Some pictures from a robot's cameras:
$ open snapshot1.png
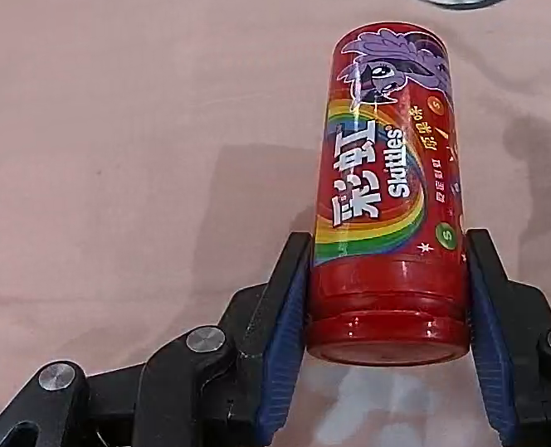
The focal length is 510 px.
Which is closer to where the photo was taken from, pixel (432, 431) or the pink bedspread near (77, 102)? pixel (432, 431)
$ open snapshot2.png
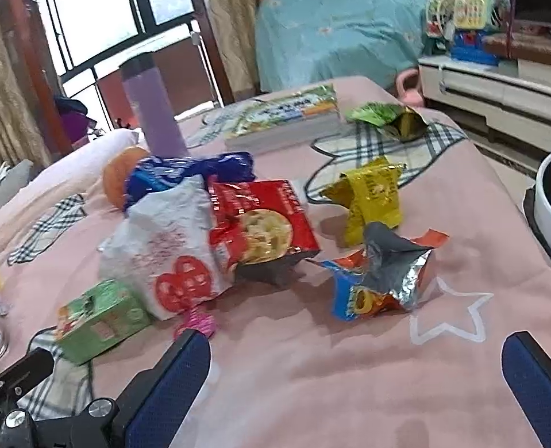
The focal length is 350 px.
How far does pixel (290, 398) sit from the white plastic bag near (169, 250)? 0.129 metres
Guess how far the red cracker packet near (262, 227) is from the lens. 0.230 metres
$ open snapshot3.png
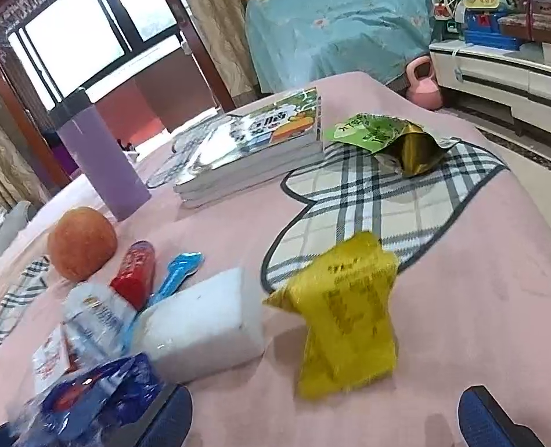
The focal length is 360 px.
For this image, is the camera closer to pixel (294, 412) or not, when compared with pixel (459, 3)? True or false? true
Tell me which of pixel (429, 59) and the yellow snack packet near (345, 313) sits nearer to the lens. the yellow snack packet near (345, 313)
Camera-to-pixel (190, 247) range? 0.314 metres
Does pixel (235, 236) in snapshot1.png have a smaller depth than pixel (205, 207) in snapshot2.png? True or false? true
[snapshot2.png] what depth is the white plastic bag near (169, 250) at 0.242 metres
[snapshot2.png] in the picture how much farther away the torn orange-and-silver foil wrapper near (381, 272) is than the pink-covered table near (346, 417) 0.039 metres
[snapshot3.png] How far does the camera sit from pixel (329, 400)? 0.142 metres
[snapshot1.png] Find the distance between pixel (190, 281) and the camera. 0.161 metres
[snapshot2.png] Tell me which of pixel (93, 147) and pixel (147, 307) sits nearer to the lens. pixel (147, 307)
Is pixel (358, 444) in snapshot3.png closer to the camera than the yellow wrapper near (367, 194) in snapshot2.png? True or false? true
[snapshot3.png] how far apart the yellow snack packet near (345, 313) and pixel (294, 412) 0.054 metres
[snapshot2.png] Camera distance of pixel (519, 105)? 0.993 metres
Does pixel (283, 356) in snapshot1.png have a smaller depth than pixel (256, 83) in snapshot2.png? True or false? true
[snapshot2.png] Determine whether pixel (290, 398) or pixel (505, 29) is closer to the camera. pixel (290, 398)
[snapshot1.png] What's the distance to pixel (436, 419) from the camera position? 0.139 metres
